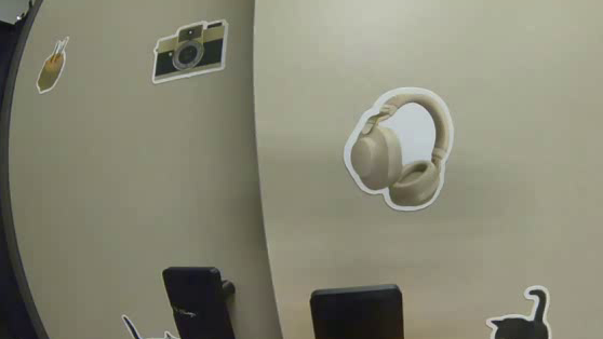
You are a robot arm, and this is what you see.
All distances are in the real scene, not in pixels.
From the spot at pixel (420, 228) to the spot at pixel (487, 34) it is 10.4 centimeters.
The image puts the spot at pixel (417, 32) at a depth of 13.4 centimeters.
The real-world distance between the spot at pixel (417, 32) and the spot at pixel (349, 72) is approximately 3.7 centimeters.
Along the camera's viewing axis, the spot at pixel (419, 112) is 13.3 centimeters out.
